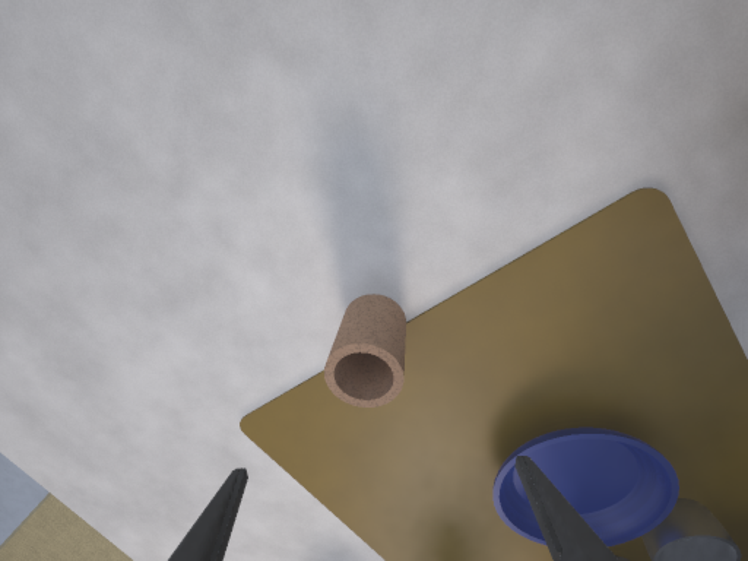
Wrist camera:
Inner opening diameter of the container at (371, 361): 2.5 centimeters
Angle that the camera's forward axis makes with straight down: 27 degrees
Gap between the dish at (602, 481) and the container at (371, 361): 8.5 centimeters
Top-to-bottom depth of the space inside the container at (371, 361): 4.0 centimeters
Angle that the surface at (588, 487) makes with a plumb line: 90 degrees
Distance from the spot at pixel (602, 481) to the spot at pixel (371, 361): 15.5 centimeters
